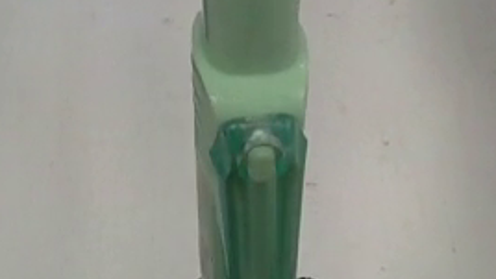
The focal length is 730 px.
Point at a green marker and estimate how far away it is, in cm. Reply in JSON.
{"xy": [247, 37], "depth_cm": 8.3}
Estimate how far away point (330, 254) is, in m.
0.349
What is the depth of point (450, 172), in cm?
36.1
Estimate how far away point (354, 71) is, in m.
0.395
